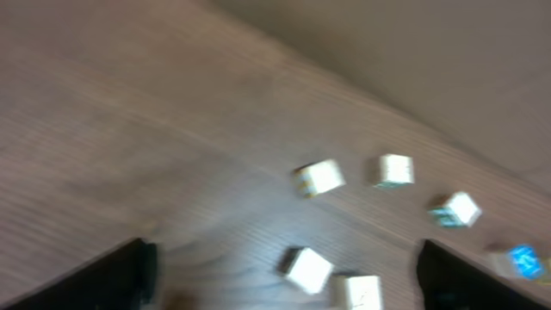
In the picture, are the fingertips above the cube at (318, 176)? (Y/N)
N
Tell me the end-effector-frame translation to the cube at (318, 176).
right 1.7 inches, then down 2.8 inches, then forward 6.8 inches
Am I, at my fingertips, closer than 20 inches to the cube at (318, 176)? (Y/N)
Y
